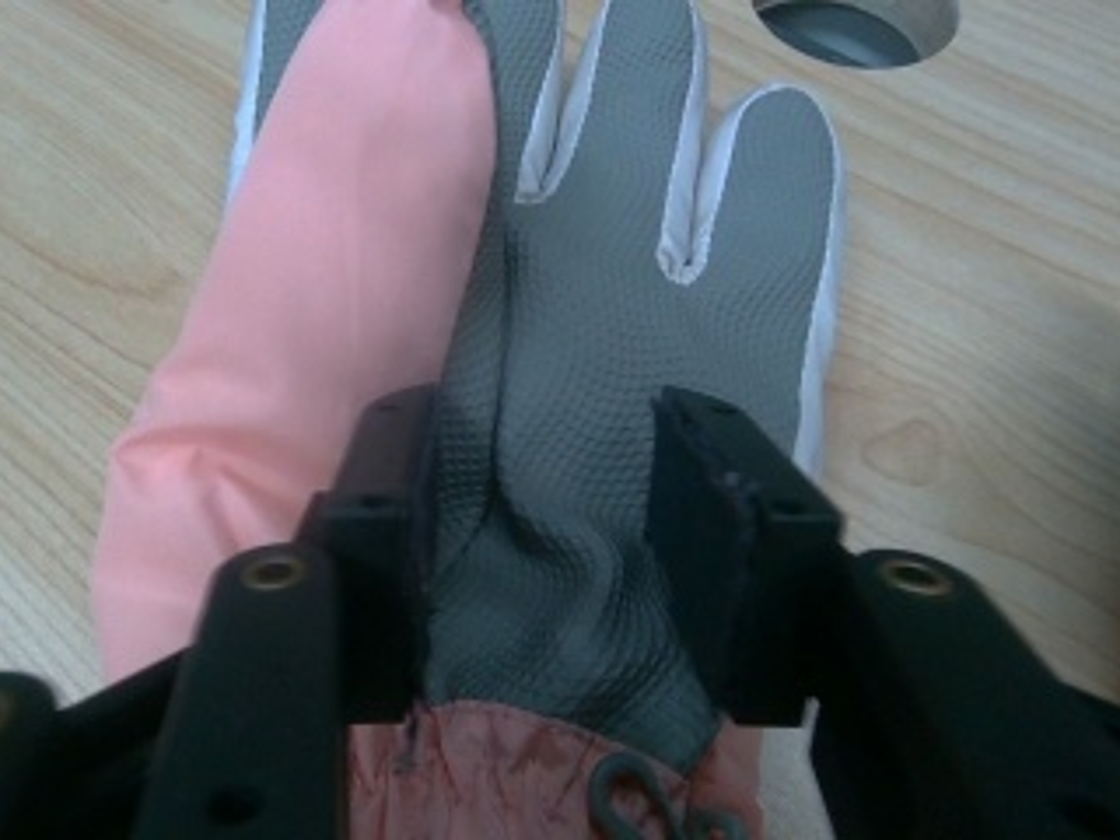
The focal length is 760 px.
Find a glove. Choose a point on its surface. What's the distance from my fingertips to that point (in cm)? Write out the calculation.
Where the fingertips would meet: at (531, 463), depth ≈ 11.2 cm
Glove: at (320, 316), depth ≈ 9.9 cm
Forward = object depth - fingertip depth = 9.9 - 11.2 = -1.3 cm
Right of the fingertips ≈ -2.8 cm
Down from the fingertips ≈ -2.0 cm
Distance = sqrt(forward^2 + right^2 + down^2) = sqrt((-1.3)^2 + (-2.8)^2 + (-2.0)^2) = 3.7 cm
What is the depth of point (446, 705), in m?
0.080
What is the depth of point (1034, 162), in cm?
16.2
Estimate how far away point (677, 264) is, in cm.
11.7
